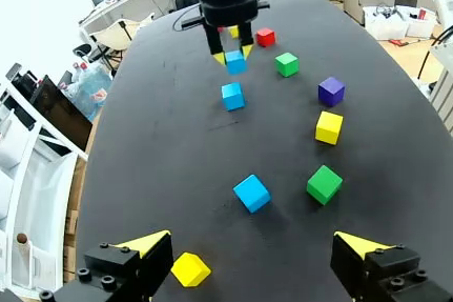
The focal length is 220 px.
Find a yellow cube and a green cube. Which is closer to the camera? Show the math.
Yellow cube: pixel (328, 128), depth ≈ 27.7 cm
Green cube: pixel (323, 185), depth ≈ 24.2 cm
Comparison: 24.2 < 27.7
Closer: green cube
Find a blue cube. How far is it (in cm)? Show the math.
Pixel: (253, 194)
Edge pixels: (243, 181), (262, 205)
Size in the image = √((262 − 243)² + (205 − 181)²) = 31 px
Actual size ≈ 3.6 cm
Distance from the camera = focal length × actual size ÷ size in the image = 220 × 3.6 ÷ 31 = 25.5 cm
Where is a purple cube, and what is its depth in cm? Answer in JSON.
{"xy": [330, 91], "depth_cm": 30.8}
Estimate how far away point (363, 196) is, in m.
0.252
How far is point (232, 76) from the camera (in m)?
0.413
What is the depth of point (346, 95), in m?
0.337
